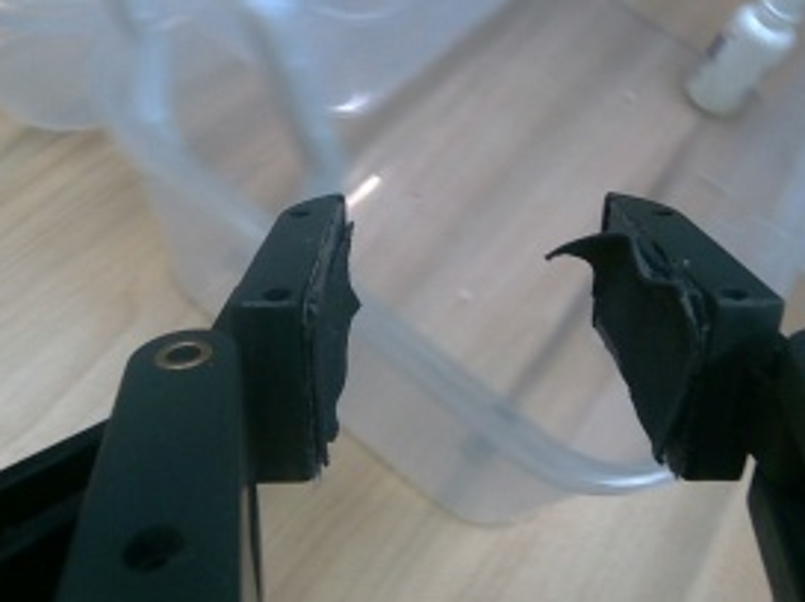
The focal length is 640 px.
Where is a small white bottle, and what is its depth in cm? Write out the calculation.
Pixel: (750, 45)
Endpoints: (735, 13), (784, 55)
Apparent span = sqrt((784 - 735)^2 + (55 - 13)^2) = 65 px
Physical span: about 3.2 cm
Distance from the camera = focal length * physical span / apparent span = 640 * 3.2 / 65 = 31.5 cm
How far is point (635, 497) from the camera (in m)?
0.239
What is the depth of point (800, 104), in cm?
37.8
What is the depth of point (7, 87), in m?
0.278
